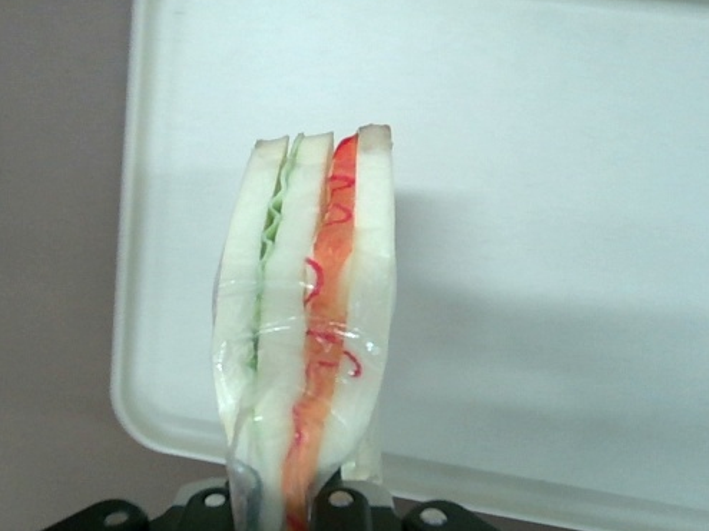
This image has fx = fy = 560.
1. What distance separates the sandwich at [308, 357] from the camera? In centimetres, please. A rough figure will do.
About 13 cm.
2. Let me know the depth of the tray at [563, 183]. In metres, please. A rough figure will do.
Its depth is about 0.27 m.
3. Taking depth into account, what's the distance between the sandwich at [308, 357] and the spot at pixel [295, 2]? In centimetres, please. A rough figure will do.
About 21 cm, straight-line.
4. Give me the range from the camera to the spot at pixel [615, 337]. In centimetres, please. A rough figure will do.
Depth: 28 cm.
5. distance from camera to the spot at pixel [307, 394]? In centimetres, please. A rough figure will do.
Around 13 cm.
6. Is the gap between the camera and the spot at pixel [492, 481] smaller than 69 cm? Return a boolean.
True
